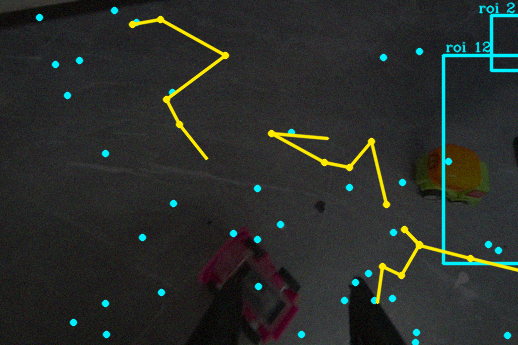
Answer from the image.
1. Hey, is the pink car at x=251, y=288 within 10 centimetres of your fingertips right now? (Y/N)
Y
